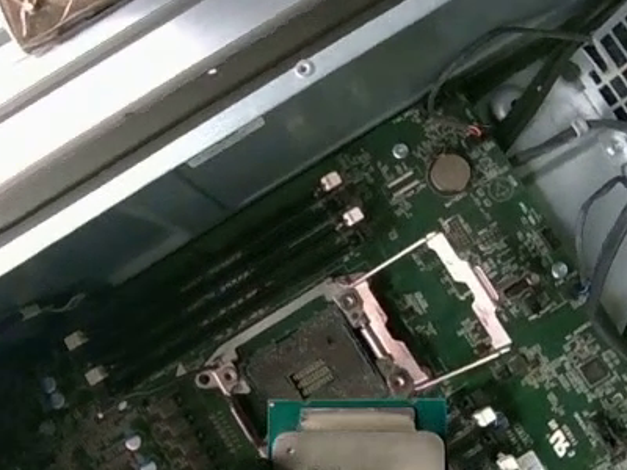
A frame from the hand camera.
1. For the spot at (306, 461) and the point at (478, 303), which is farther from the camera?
the point at (478, 303)
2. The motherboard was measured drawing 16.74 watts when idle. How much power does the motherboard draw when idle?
16.74 watts
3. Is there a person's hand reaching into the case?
No, no hand is visible.
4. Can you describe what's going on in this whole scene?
The view looks down into an open metal computer case with a green motherboard inside. A processor socket sits with its metal frame swung open, and a processor with a metallic top is at the bottom edge of the view. Dark memory slots, a round coin battery and some black cables are also visible.
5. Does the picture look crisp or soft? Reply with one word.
Soft
